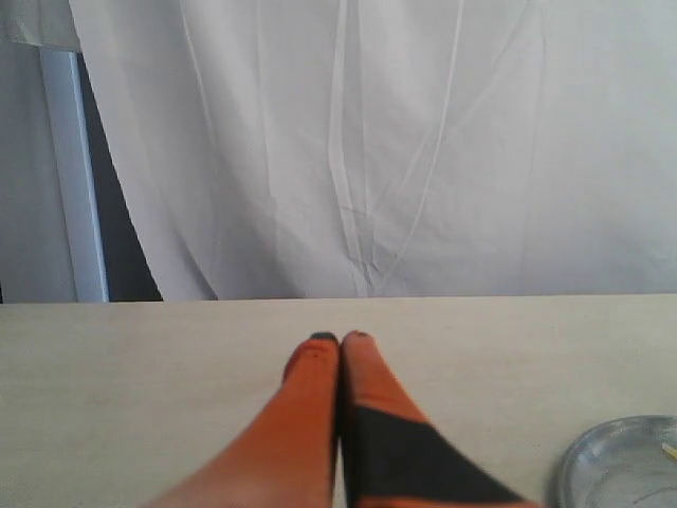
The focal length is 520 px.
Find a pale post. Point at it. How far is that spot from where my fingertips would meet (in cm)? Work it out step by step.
Where the fingertips would meet: at (344, 369), depth ≈ 12.0 cm
Pale post: at (79, 170), depth ≈ 88.6 cm
Ahead = object depth - fingertip depth = 88.6 - 12.0 = 76.6 cm
Right of the fingertips ≈ -43.6 cm
Down from the fingertips ≈ -13.2 cm
Total distance = √(ahead² + right² + down²) = √(76.6² + (-43.6)² + (-13.2)²) = 89.1 cm
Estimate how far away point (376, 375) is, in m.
0.10
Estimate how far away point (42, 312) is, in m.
0.65
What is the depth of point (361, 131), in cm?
75.9
